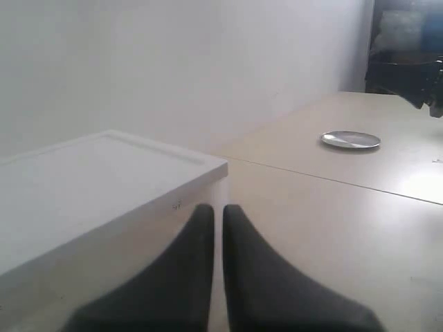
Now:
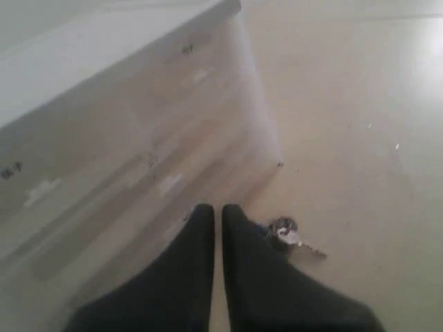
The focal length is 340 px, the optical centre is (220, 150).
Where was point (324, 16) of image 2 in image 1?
[290, 171]
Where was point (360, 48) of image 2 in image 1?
[315, 212]
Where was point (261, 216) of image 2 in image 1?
out of view
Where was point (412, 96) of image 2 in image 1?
[354, 273]
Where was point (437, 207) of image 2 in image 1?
out of view
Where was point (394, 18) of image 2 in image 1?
[346, 190]
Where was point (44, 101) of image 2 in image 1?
[43, 250]
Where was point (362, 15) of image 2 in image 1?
[320, 179]
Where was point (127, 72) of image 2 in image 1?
[119, 228]
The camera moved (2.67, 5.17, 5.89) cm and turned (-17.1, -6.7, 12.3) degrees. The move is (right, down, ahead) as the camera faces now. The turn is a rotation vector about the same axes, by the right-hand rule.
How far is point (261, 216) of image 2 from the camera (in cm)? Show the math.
In image 1: out of view, so can't triangulate
Depth ≈ 40.0 cm
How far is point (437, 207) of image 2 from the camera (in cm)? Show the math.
In image 1: out of view, so can't triangulate
Depth ≈ 34.4 cm
